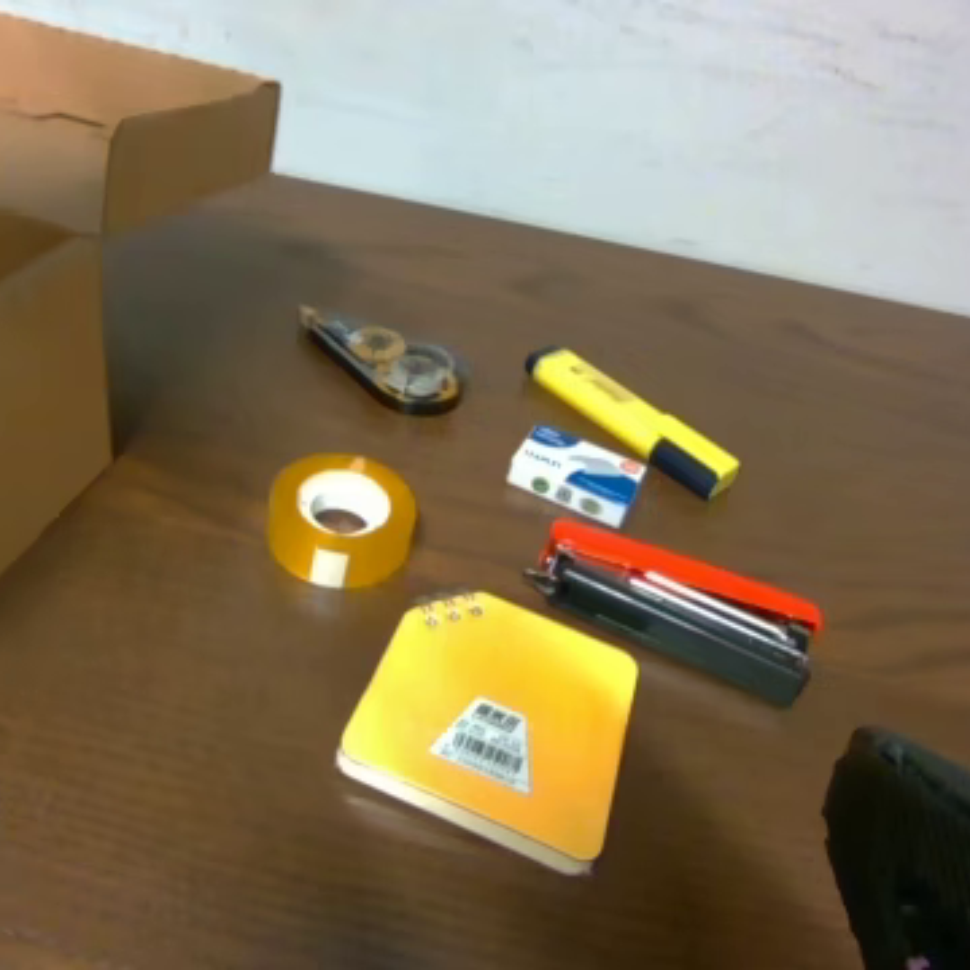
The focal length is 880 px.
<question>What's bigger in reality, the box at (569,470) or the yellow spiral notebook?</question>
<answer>the yellow spiral notebook</answer>
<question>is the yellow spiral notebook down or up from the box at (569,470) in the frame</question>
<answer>down</answer>
